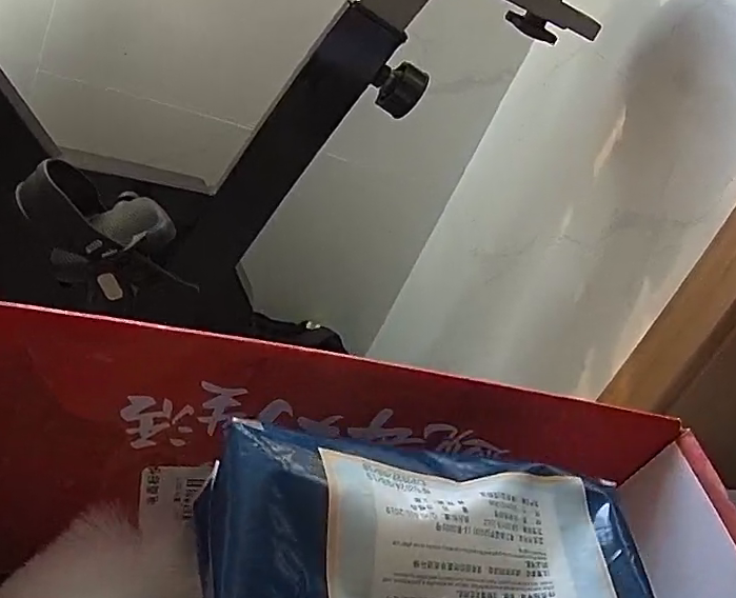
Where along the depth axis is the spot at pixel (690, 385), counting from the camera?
~51.8 centimeters
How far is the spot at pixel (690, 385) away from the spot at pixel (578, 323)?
~17.5 centimeters
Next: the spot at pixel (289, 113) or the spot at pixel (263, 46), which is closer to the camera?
the spot at pixel (289, 113)
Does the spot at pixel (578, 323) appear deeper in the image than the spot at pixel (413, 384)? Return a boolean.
true
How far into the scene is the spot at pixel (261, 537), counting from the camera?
~14.4 centimeters
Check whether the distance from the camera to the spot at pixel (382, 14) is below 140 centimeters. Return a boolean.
true
